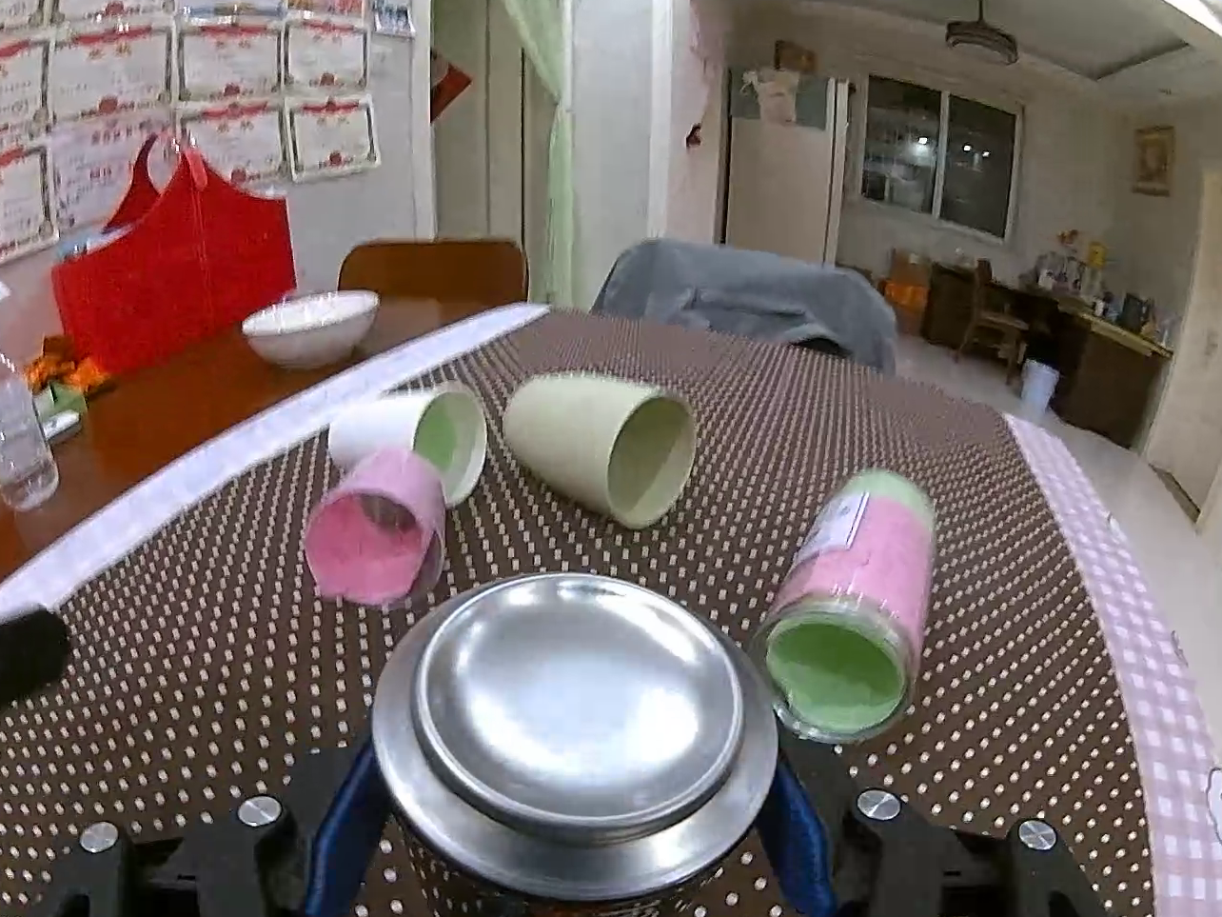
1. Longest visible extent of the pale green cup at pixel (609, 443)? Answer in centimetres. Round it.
12 cm.
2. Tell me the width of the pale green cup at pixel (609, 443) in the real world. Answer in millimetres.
74 mm.
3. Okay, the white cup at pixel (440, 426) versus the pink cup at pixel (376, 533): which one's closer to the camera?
The pink cup.
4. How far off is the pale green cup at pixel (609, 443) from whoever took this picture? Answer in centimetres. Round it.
30 cm.
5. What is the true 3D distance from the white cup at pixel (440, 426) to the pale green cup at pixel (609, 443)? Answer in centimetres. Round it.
12 cm.
